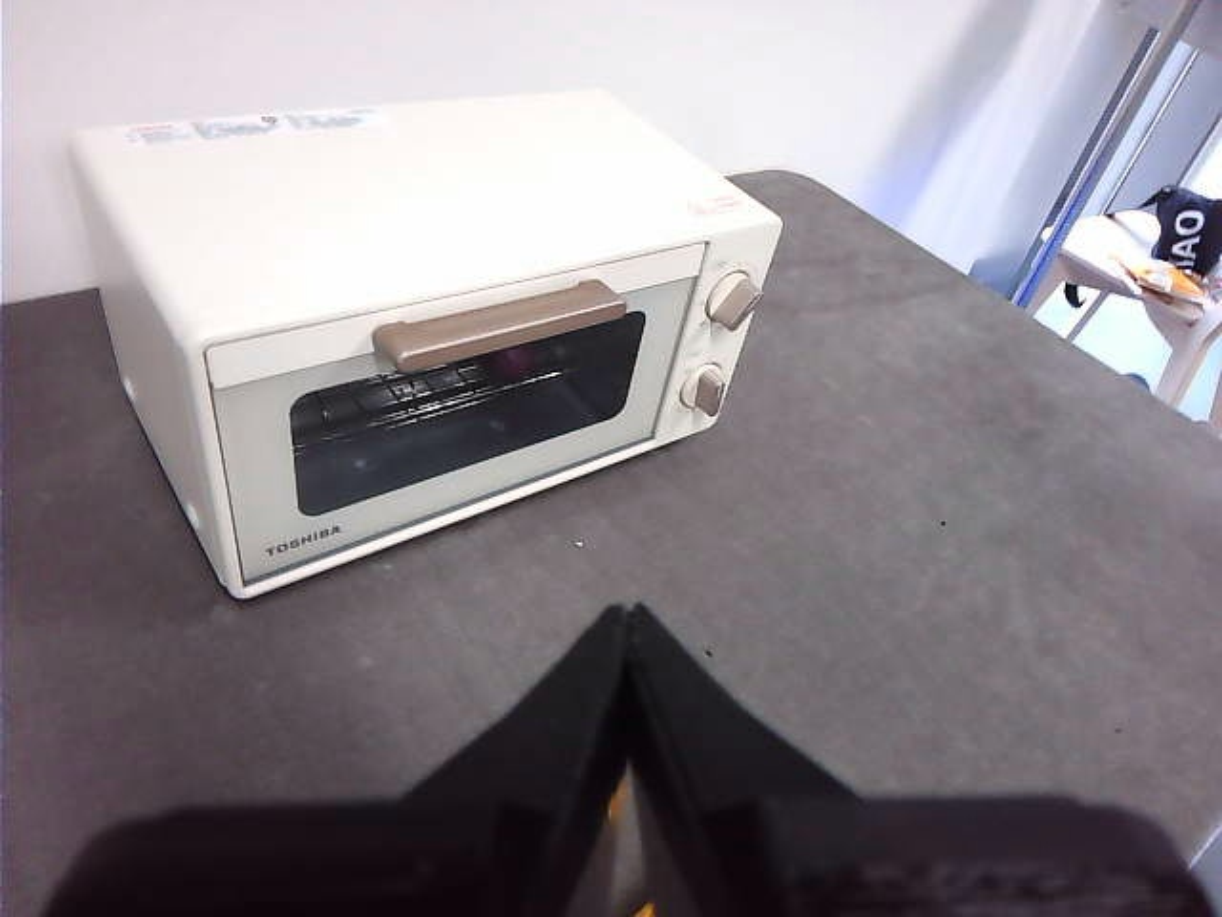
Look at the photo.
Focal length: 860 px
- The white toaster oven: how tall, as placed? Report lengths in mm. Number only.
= 207
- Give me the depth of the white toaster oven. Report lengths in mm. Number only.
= 404
